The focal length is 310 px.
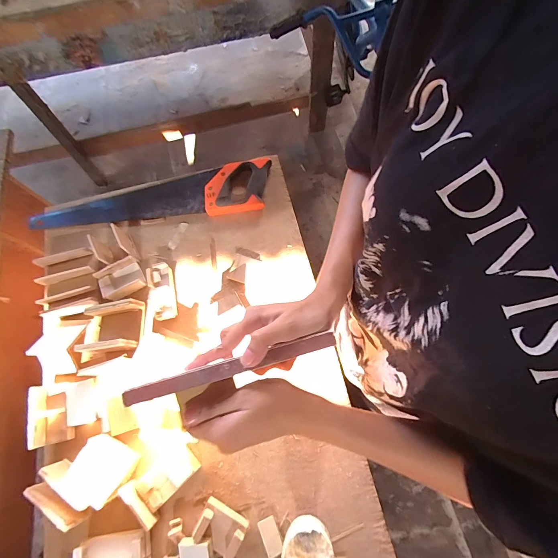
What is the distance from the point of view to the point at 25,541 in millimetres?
628

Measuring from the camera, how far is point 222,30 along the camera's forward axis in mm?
1088

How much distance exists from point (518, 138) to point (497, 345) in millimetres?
110

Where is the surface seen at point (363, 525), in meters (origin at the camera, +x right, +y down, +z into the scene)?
(0.128, 0.376, 0.471)

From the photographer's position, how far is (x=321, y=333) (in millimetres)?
291

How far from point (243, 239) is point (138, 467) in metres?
0.434

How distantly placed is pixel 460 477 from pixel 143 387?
0.292 m

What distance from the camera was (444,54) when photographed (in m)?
0.191

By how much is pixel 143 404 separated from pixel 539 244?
1.854 ft

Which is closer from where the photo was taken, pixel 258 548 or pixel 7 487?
pixel 258 548

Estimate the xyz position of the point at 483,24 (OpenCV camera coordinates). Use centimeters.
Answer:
(11.1, -13.8, 16.7)

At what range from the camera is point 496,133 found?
16.3cm

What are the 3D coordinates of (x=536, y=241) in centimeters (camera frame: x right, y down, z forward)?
(13.3, -2.0, 15.9)

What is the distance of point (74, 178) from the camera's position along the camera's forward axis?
5.188ft

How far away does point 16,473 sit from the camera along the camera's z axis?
25.07 inches

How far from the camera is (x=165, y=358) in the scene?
532 mm

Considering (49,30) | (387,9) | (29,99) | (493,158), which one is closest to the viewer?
(493,158)

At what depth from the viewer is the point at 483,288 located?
0.604 feet

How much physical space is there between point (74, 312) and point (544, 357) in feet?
2.239

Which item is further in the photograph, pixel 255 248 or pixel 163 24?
pixel 163 24

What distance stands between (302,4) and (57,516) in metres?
1.493

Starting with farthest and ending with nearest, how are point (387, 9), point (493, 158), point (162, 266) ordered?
point (387, 9), point (162, 266), point (493, 158)

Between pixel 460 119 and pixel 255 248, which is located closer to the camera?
pixel 460 119
